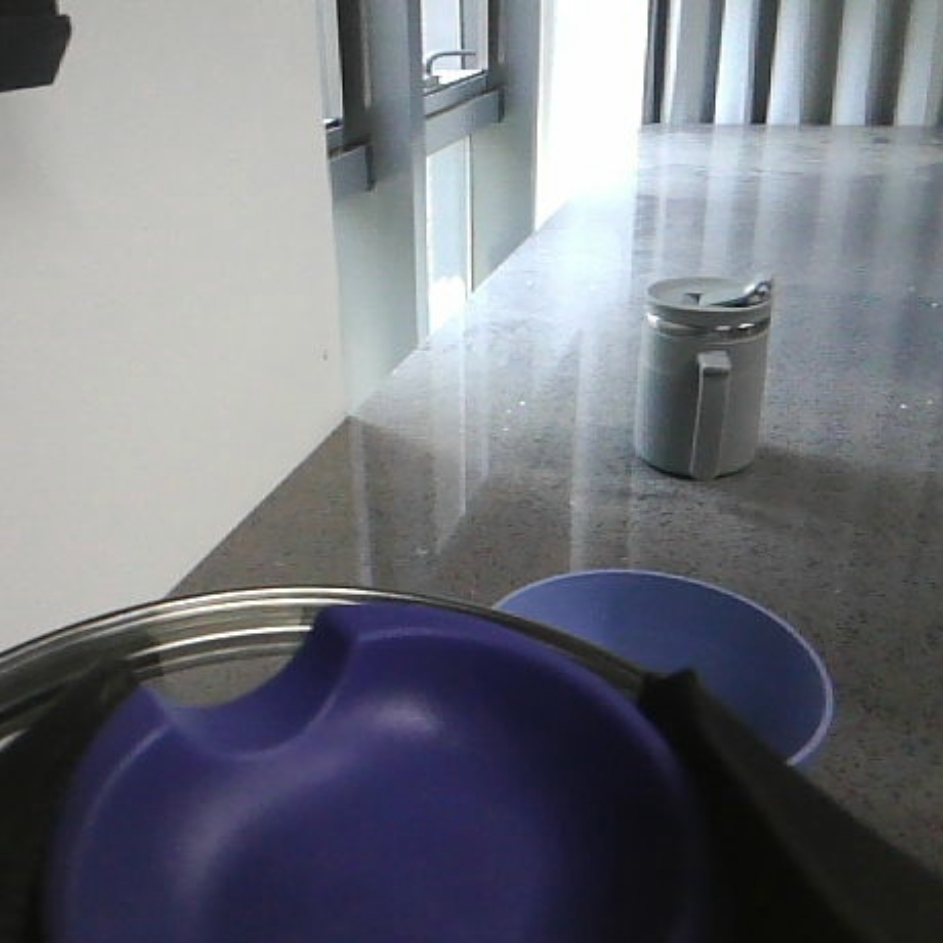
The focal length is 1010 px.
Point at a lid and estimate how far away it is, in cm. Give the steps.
Location: (702, 302)
Edges: (648, 303), (769, 303)
Apparent span = 769 − 648 = 121 px
Physical span ≈ 7.7 cm
Distance from the camera = focal length × physical span / apparent span = 1010 × 7.7 / 121 = 64.3 cm
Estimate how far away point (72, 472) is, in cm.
48.4
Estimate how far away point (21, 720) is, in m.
0.195
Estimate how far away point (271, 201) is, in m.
0.636
